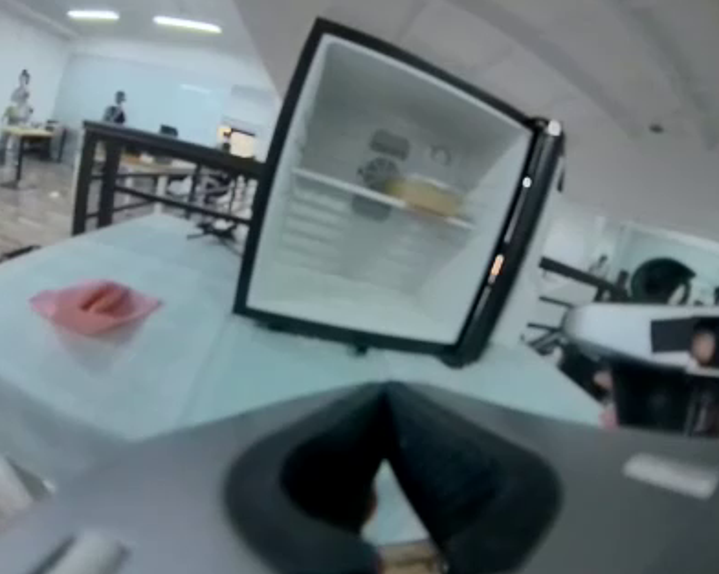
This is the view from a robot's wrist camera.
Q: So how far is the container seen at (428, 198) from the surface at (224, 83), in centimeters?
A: 452.8 centimeters
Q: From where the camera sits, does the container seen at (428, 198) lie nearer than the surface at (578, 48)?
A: yep
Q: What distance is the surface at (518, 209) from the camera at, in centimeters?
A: 40.4 centimeters
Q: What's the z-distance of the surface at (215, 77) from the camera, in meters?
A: 3.184 meters
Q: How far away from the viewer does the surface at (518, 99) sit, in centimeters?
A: 269.3 centimeters
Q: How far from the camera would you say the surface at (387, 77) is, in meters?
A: 0.345 meters
